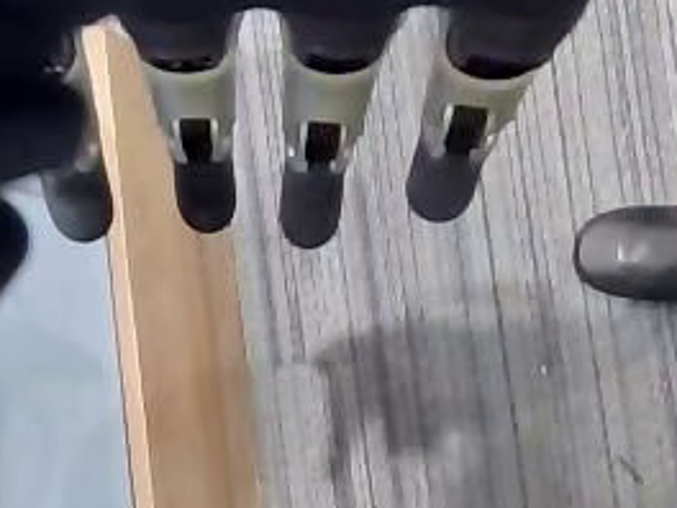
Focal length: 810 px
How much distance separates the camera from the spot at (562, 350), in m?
That's 0.601 m.
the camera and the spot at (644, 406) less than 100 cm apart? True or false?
True.
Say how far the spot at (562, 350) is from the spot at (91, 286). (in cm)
Best guess: 38.6 cm.
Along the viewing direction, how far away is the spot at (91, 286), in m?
Depth: 0.318 m.
